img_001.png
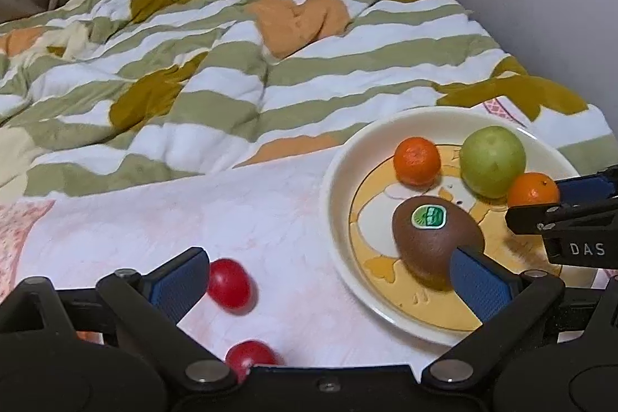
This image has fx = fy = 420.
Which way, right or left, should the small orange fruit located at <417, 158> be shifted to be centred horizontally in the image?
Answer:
Left
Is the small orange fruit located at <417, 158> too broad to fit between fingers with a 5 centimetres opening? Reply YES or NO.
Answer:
NO
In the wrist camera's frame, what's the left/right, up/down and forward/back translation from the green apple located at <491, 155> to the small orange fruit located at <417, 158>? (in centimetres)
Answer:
Left by 5.1 centimetres, down by 0.2 centimetres, forward by 1.8 centimetres
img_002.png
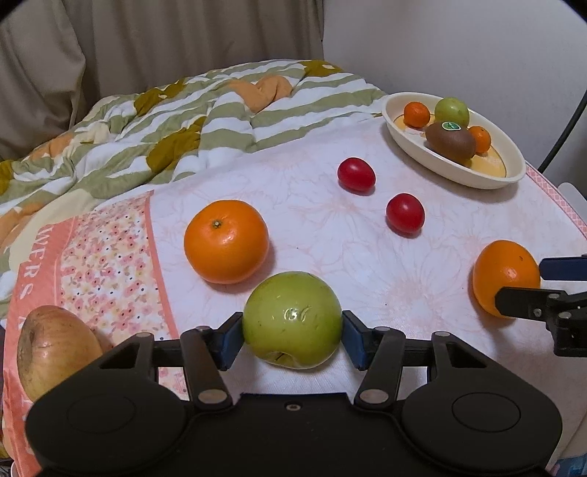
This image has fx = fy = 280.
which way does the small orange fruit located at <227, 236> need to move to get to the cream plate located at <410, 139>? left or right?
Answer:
Right
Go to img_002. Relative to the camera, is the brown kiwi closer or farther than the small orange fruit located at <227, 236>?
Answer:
Farther
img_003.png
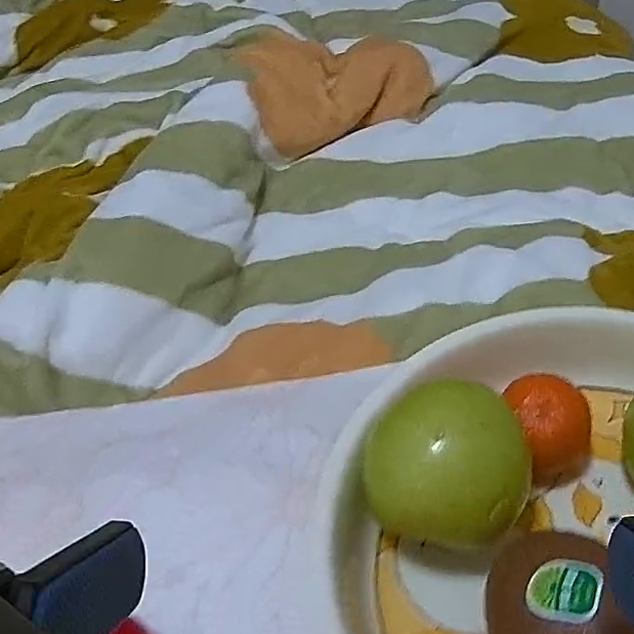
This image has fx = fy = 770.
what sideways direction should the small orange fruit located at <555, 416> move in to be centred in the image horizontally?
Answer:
Left
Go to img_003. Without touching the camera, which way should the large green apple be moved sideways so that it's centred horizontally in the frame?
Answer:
Left
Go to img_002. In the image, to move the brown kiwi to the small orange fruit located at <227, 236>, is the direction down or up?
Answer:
Down
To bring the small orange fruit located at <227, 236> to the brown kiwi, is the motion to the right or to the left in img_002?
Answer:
Right
